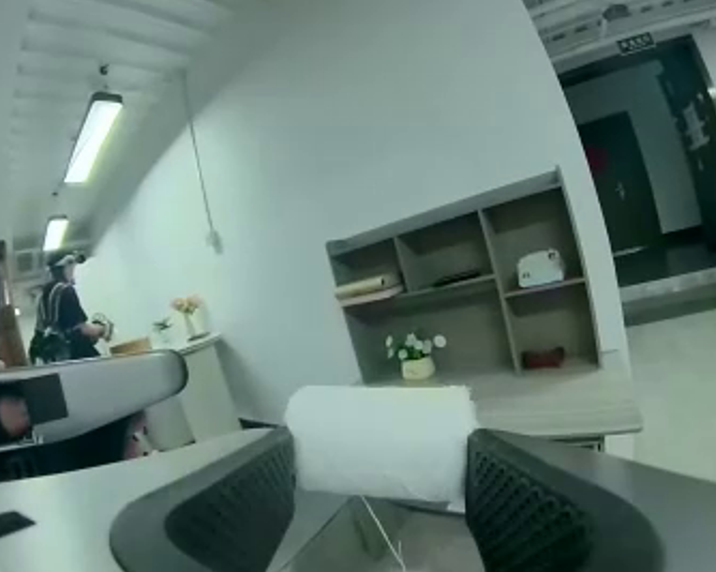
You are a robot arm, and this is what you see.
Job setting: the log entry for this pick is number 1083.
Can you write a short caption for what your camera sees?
A gripper's view of a bright indoor room with shelving against a pale wall and a person standing off to the left.

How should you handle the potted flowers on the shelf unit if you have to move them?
Grip the pot gently rather than the flowers, and keep it upright as you lift it.

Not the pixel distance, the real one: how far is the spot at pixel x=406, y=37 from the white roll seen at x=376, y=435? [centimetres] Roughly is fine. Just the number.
136

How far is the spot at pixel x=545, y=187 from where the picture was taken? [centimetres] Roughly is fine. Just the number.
77

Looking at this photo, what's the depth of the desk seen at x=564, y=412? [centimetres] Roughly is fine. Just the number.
63

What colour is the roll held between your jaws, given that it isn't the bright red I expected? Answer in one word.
White

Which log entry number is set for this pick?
The log entry number for this pick is 1083.

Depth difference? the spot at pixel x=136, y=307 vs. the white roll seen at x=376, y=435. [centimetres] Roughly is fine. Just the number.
281

